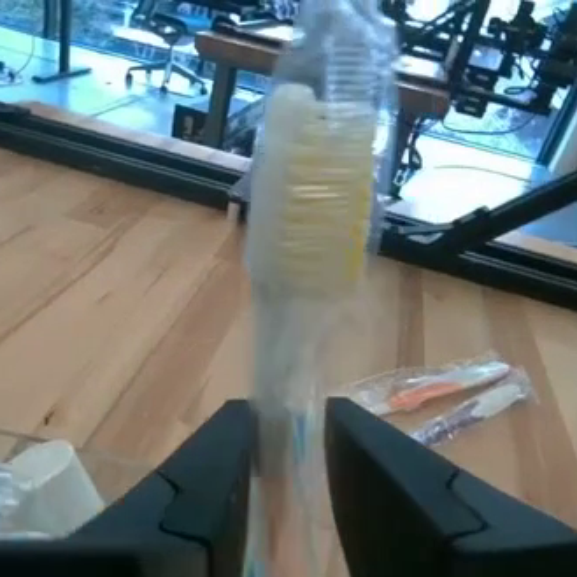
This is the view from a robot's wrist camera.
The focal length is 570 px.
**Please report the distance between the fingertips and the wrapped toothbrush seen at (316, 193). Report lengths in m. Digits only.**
0.044

